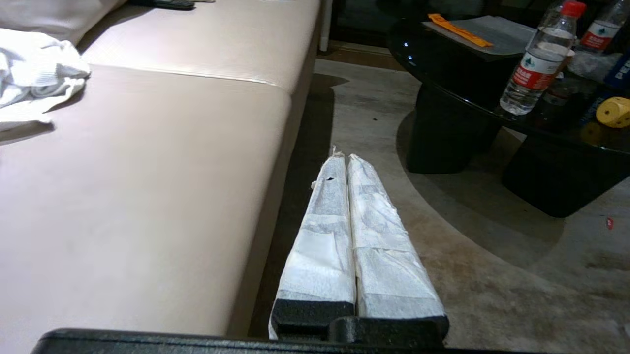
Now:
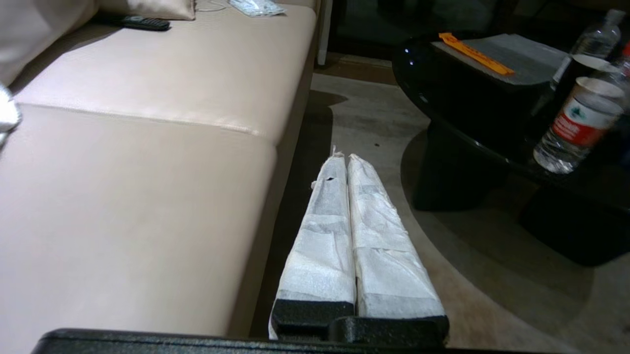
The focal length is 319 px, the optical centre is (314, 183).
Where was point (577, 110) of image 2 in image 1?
[528, 60]
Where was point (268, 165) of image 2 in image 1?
[285, 106]
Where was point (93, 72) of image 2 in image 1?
[136, 40]
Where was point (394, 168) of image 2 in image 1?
[391, 138]
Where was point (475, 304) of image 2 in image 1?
[459, 244]
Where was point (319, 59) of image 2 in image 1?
[322, 45]
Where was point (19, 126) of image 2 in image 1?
[91, 75]
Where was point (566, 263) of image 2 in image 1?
[541, 215]
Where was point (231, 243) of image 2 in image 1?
[262, 149]
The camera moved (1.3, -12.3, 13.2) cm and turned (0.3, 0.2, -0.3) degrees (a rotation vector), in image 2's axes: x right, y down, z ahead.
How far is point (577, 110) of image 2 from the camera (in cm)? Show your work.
In image 1: (528, 60)
Lens distortion: small
Corrected for the turn = (528, 60) rotated by (-0.3, -0.2, 0.3) degrees = (527, 63)
Shift in x = 527 - 577 = -50 px
Pixels from centre = 527 - 314 = 213 px
Depth = (focal length × move right - pixels from centre × move ahead) / shift = (319 × 1.3 - 213 × 13.2) / (-50) = (414.7 - 2811.6) / (-50) = -2396.9 / (-50) = 47.9 cm
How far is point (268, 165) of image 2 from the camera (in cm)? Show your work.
In image 1: (285, 106)
Lens distortion: small
Corrected for the turn = (285, 106) rotated by (-0.3, -0.2, 0.3) degrees = (284, 108)
Shift in y = 108 - 165 = -57 px
Pixels from centre = 108 - 183 = -75 px
Depth = (focal length × move down - pixels from centre × move ahead) / shift = (319 × (-12.3) - (-75) × 13.2) / (-57) = (-3923.7 - (-990)) / (-57) = -2933.7 / (-57) = 51.5 cm
